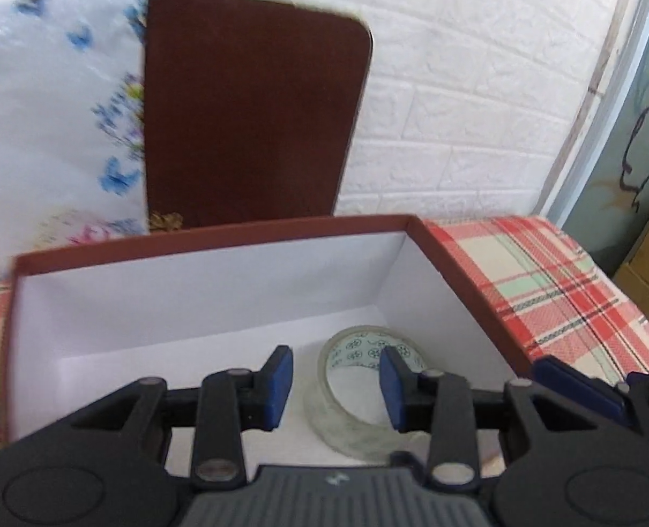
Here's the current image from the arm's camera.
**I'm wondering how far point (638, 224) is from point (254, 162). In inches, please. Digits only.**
54.7

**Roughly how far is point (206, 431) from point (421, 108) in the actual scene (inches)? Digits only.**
17.6

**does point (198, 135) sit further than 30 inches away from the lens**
no

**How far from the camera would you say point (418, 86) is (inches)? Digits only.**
16.4

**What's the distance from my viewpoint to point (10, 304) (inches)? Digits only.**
6.4

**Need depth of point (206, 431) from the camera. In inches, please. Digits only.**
2.8

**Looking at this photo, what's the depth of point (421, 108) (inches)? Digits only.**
17.3

